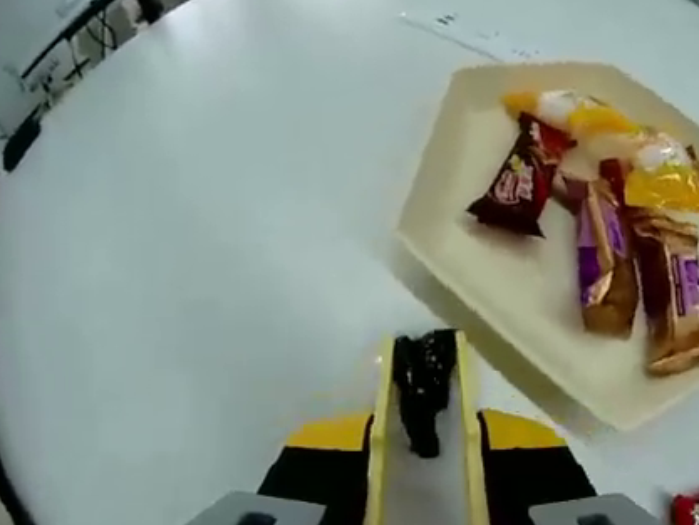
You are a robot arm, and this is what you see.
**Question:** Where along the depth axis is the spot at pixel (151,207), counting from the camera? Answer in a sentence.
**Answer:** The spot at pixel (151,207) has a depth from the camera of 8.5 in.

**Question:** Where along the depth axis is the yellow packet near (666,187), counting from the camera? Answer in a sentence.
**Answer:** The yellow packet near (666,187) has a depth from the camera of 4.3 in.

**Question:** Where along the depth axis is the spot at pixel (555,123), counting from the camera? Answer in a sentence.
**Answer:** The spot at pixel (555,123) has a depth from the camera of 6.0 in.

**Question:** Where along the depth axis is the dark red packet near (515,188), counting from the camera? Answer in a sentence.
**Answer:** The dark red packet near (515,188) has a depth from the camera of 5.7 in.

